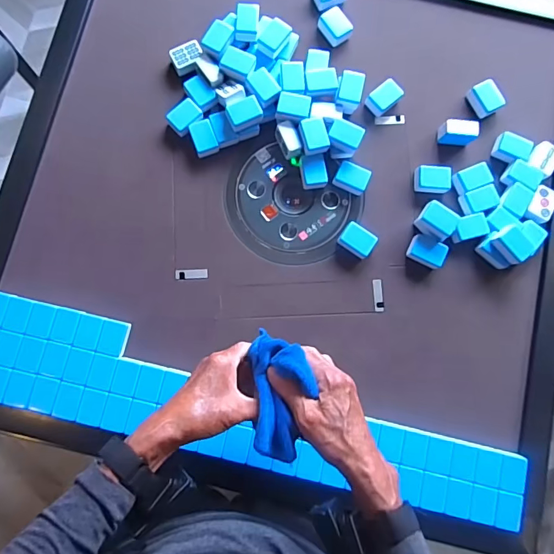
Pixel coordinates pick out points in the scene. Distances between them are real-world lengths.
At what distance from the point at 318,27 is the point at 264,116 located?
228 millimetres

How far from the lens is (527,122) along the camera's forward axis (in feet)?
2.580

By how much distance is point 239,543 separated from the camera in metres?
0.417

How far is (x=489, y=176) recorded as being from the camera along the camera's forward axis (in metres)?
0.743

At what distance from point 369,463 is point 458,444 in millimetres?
318

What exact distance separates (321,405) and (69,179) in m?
0.561

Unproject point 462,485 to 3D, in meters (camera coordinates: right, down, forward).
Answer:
(0.276, 0.311, 0.676)

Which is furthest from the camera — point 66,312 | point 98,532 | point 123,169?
point 123,169

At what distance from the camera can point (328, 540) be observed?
0.428 metres

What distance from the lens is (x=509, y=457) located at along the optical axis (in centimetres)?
68.1

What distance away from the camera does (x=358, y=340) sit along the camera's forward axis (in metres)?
0.716

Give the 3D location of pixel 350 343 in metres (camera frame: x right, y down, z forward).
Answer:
(0.119, 0.108, 0.717)

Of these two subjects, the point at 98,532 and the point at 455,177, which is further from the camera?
the point at 455,177

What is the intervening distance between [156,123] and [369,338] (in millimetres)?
518

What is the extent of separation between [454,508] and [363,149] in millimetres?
583

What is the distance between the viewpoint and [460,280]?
74.0 cm

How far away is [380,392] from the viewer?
2.340ft

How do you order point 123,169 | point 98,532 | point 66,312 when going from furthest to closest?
point 123,169, point 66,312, point 98,532

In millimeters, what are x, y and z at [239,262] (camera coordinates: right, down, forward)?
(-64, -26, 704)

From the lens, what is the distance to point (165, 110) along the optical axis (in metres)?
0.723

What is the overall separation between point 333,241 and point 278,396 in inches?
13.01

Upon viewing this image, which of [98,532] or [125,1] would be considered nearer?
[98,532]
